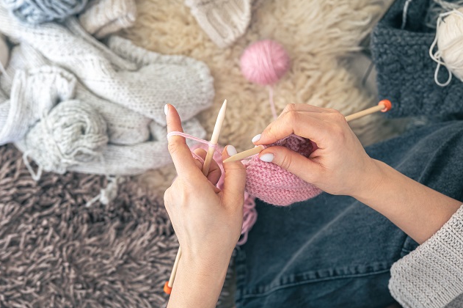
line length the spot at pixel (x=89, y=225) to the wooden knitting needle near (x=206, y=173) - 0.33 meters
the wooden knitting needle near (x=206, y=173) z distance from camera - 0.78 meters
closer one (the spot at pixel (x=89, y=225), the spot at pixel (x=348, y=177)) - The spot at pixel (x=348, y=177)
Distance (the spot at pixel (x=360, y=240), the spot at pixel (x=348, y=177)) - 0.18 meters
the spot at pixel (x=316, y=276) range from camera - 0.94 meters
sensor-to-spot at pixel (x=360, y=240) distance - 0.93 meters
